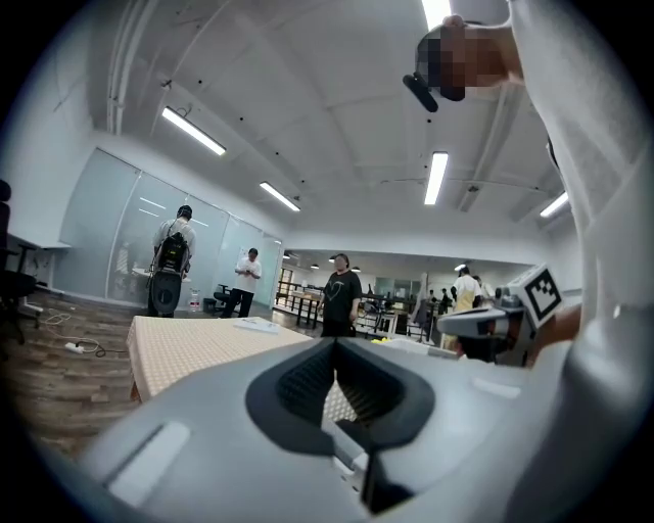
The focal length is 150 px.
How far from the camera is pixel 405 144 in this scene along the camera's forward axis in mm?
2254

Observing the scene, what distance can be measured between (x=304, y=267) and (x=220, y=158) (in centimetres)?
430.3

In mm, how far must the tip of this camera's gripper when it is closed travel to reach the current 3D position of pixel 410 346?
365

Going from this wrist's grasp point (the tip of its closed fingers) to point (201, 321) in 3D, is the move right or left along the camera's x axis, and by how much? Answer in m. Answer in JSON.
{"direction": "left", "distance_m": 0.753}

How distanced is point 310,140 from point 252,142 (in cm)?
114.4

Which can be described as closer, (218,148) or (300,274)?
(218,148)

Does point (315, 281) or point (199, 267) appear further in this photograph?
point (315, 281)

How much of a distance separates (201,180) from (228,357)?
12.220 ft

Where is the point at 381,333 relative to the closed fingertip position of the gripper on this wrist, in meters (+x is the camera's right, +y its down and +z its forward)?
(1.117, 1.552, 2.977)

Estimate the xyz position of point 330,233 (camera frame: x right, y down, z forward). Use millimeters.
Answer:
(13, -784, 4434)

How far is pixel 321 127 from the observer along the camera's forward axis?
2.208 meters

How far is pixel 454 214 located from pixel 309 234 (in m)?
4.096

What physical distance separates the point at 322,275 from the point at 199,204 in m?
4.192

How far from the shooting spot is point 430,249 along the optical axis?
3302 mm

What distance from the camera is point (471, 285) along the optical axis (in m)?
2.124

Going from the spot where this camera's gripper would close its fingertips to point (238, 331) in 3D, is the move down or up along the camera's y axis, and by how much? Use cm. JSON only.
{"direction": "down", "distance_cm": 34.7}

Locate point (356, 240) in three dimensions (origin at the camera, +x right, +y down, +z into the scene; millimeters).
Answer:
(700, -532, 4086)

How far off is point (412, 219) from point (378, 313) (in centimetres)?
263.2

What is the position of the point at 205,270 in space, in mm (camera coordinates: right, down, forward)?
(-2679, 215, 2796)

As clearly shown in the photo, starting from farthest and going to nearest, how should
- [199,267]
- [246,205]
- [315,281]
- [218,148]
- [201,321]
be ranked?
1. [315,281]
2. [246,205]
3. [199,267]
4. [218,148]
5. [201,321]

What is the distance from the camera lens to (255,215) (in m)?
3.918

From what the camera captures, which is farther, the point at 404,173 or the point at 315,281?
the point at 315,281

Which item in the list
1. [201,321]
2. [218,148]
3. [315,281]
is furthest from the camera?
[315,281]

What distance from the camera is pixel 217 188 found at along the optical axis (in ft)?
9.330

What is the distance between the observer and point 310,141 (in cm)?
255.1

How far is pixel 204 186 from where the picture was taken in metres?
2.585

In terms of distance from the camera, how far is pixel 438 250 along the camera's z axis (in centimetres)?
322.2
